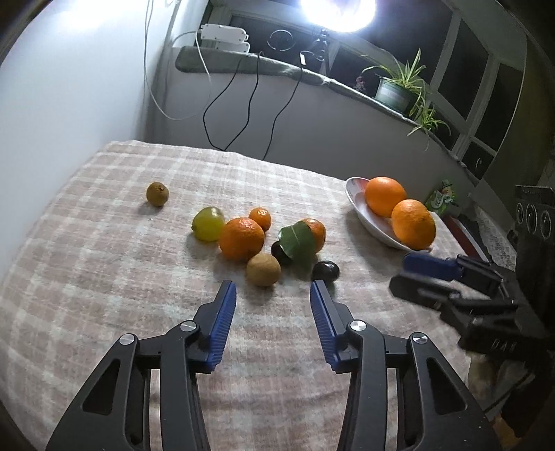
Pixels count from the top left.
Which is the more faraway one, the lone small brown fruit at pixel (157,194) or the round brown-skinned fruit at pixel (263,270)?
the lone small brown fruit

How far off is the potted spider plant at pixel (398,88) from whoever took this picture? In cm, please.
54.0 cm

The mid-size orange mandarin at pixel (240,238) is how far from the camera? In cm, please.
17.5 cm

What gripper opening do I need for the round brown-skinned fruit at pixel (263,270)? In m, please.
0.029 m

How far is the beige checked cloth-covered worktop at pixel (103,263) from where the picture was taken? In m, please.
0.139 m

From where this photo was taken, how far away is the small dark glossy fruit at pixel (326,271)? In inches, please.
7.5 in

